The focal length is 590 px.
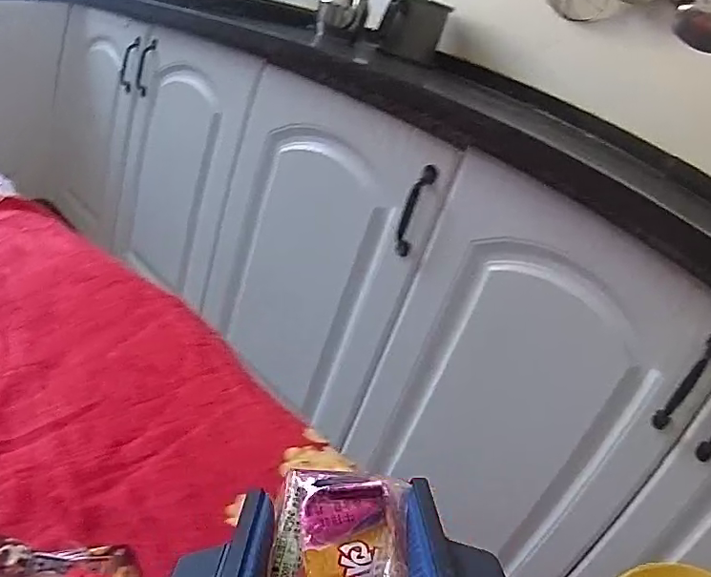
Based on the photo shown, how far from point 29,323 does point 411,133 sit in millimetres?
539

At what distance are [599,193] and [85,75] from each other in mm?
1258

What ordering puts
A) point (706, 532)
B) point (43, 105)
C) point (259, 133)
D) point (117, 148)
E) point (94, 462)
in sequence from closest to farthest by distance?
point (94, 462), point (706, 532), point (259, 133), point (117, 148), point (43, 105)

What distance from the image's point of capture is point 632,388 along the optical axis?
0.598 metres

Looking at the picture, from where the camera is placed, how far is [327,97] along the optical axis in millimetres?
826

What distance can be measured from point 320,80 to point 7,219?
0.505 m

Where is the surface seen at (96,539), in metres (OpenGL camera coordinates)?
(-0.119, -0.112, -0.232)

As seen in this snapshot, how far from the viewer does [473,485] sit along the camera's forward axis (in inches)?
29.73

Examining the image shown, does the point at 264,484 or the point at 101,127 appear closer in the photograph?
the point at 264,484

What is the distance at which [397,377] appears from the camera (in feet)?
2.688

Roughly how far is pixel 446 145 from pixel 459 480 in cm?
44.5

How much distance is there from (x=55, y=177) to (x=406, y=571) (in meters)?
1.681

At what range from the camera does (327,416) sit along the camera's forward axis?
0.922 m

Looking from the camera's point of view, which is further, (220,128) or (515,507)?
(220,128)

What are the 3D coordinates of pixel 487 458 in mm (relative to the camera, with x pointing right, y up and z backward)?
(175, -220, -737)

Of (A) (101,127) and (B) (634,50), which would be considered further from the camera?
(A) (101,127)

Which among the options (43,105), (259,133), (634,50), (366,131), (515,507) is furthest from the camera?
(43,105)

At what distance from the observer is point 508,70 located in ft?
3.962

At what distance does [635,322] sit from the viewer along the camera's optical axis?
0.588 metres

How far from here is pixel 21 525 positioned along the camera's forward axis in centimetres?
22.1

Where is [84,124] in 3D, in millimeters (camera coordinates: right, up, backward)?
(-672, 433, -1335)

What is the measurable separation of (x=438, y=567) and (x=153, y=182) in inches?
46.88

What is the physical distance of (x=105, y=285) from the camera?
1.301 ft
